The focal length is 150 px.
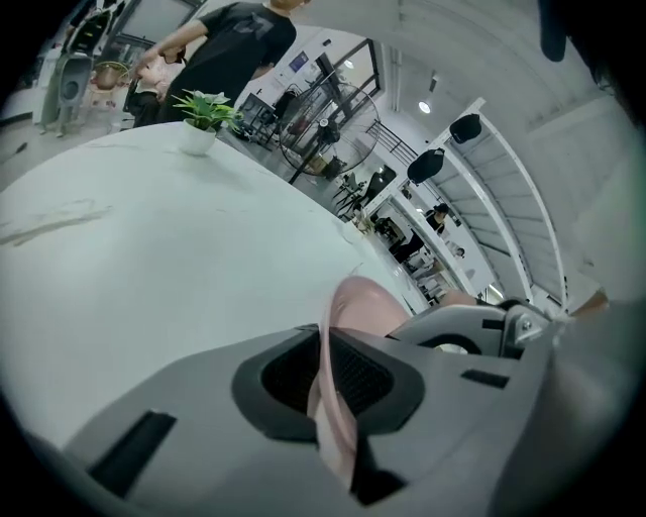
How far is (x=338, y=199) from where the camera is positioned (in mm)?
3424

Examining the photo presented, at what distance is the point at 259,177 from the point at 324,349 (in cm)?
32.0

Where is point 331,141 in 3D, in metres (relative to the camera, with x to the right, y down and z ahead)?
(0.073, -0.851, 0.987)

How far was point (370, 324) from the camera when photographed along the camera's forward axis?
6.33 inches

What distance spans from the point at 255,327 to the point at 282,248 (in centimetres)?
10.3

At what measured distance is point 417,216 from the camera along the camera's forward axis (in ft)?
2.680

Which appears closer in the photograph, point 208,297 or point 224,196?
point 208,297

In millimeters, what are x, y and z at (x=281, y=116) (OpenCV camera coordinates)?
(-842, -2873, 2449)

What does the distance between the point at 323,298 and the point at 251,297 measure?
0.281 feet

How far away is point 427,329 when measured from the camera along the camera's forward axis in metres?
0.092

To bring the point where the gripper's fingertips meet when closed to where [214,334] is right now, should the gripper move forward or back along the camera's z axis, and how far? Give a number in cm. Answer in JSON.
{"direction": "back", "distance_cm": 3.3}

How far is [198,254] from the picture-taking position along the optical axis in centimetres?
10.1

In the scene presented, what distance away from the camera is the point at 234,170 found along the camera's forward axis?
228 millimetres

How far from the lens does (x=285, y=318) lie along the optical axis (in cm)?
12.2

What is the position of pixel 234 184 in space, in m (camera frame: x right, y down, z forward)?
(-0.132, -0.108, 0.201)

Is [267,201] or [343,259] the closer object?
[267,201]

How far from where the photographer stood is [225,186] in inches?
7.14

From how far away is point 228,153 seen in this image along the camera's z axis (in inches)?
9.96

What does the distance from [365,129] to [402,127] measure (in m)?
1.230

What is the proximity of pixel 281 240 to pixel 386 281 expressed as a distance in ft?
1.049

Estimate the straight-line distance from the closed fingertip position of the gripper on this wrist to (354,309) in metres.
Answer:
0.058

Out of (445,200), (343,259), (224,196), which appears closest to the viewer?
(224,196)

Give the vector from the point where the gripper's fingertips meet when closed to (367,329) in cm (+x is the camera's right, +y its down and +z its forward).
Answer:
(4.3, 3.0, 4.6)

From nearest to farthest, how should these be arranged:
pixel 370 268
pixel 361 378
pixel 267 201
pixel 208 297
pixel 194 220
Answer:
1. pixel 361 378
2. pixel 208 297
3. pixel 194 220
4. pixel 267 201
5. pixel 370 268

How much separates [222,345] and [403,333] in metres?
0.126

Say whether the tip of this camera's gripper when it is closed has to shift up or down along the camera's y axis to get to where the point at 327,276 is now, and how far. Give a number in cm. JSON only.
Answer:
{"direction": "up", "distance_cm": 2.4}

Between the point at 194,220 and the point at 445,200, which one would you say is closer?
the point at 194,220
